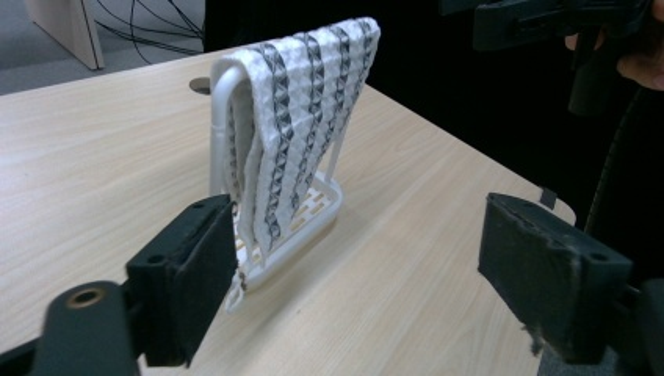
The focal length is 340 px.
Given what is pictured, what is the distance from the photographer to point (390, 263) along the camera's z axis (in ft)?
1.13

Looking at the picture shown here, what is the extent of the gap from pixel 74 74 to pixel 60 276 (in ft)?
5.21

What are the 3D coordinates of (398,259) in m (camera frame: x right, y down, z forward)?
(0.068, 0.073, 0.352)

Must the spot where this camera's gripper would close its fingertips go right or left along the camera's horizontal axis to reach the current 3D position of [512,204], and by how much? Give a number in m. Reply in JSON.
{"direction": "right", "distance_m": 0.036}

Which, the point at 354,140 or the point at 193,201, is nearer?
the point at 193,201

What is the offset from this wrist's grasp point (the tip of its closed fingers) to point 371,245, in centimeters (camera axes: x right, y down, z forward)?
(3.2, 5.2, 24.3)

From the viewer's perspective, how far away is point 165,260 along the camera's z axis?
0.06 metres

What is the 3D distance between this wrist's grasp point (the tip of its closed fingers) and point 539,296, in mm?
56

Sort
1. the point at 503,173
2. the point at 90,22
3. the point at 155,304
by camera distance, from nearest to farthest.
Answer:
the point at 155,304, the point at 503,173, the point at 90,22

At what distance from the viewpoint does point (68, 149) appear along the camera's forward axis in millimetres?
347

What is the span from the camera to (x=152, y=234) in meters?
0.30

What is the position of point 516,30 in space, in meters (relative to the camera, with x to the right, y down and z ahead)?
(0.101, -0.087, 0.185)

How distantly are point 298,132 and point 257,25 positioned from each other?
1.38m

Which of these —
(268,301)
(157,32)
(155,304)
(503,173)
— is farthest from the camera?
(157,32)

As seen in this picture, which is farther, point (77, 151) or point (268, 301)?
point (77, 151)

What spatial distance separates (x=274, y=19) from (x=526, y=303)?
4.987 ft

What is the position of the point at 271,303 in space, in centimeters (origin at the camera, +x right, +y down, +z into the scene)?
(-5.1, 9.6, 28.5)

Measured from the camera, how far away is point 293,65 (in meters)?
0.18

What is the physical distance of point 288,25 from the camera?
4.444 ft

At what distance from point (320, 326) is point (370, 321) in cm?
4.5

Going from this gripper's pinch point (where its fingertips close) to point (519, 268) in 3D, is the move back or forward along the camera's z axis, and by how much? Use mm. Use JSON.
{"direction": "back", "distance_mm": 35}

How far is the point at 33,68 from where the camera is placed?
1.41 meters

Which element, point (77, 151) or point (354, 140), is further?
point (354, 140)

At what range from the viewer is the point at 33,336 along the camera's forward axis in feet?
0.75

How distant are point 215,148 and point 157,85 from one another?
0.36 m

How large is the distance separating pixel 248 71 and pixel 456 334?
0.927 ft

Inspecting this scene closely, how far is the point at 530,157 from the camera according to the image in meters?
0.97
